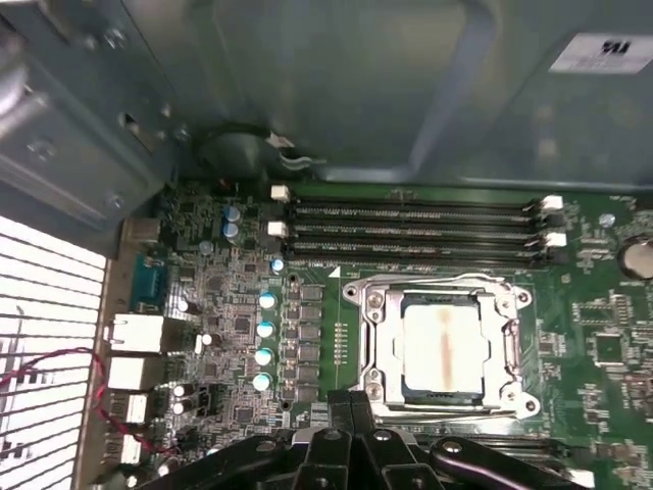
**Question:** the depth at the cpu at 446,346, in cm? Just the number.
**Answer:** 20.7

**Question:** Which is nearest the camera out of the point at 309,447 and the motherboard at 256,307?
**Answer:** point at 309,447

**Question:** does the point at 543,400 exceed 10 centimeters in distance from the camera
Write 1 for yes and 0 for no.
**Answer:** 1

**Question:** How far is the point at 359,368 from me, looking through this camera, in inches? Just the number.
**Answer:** 8.2

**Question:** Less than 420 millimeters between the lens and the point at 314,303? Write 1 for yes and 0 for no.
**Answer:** 1

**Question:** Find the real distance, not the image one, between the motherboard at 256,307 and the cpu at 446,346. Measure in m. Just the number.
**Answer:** 0.101

